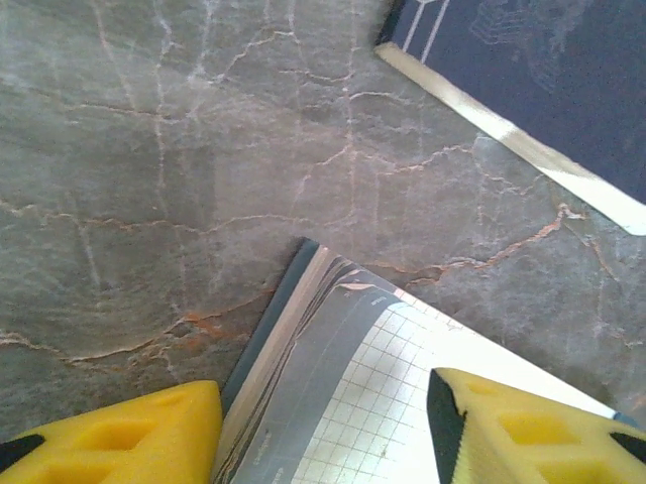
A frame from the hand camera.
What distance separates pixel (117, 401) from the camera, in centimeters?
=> About 8.8 centimeters from the camera.
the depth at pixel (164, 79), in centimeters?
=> I'd say 8.3 centimeters.
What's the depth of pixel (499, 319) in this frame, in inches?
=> It's roughly 5.2 inches from the lens.
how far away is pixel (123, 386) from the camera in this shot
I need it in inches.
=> About 3.5 inches from the camera.
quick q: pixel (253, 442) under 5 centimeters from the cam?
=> No
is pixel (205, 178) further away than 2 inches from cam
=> Yes
